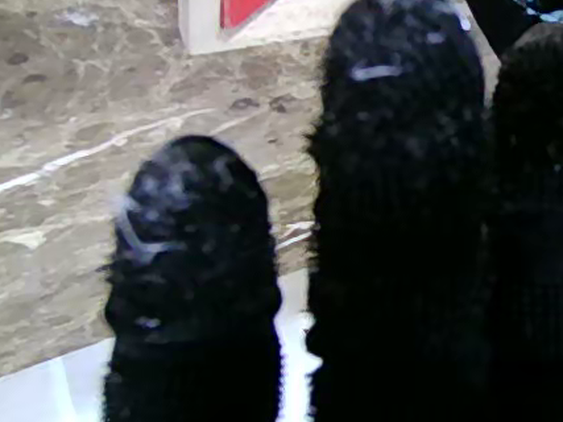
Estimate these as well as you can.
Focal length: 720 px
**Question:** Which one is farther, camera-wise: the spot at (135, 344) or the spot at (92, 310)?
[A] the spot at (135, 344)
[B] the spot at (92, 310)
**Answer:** B

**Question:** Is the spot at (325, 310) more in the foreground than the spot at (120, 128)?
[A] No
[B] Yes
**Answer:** B

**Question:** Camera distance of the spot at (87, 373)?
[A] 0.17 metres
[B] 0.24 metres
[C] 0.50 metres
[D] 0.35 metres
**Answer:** C

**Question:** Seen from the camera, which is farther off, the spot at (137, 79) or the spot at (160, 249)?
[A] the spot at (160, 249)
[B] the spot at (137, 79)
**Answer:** B

